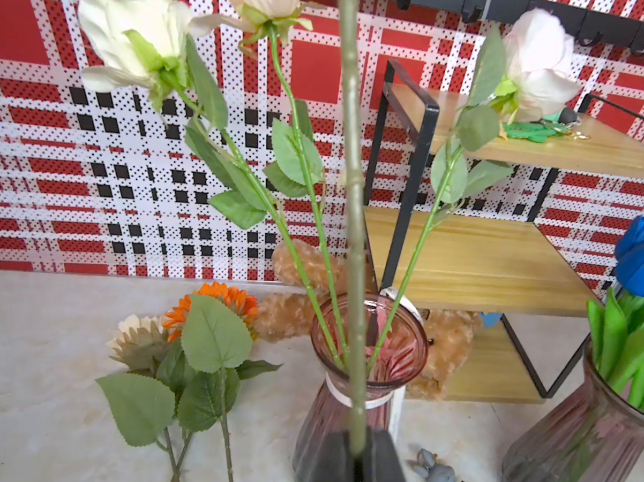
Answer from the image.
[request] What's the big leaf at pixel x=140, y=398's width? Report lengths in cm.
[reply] 7.4
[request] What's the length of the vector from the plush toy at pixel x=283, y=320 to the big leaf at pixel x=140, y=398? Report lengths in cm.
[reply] 17.8
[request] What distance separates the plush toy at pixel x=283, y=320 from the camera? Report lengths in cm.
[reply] 47.2
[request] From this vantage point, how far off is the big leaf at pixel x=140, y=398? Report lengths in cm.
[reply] 41.2
